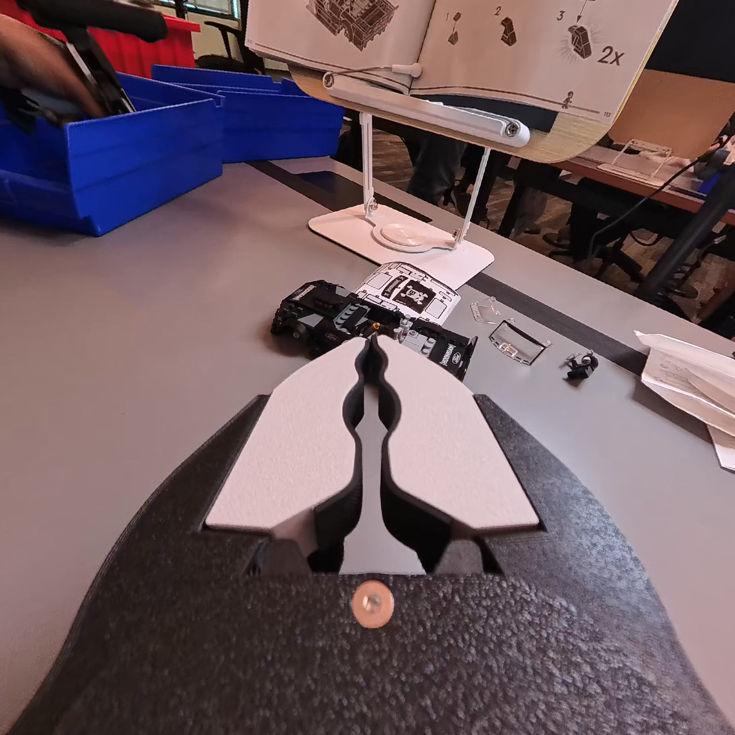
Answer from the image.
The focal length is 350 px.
The estimated depth of the part-built black Lego car at <317, 311> from the camera is 11.0 in.
The picture puts the bin at <139, 164> at a depth of 14.9 in.
The distance of the white stand at <406, 235> from the bin at <139, 164> is about 12.6 in.
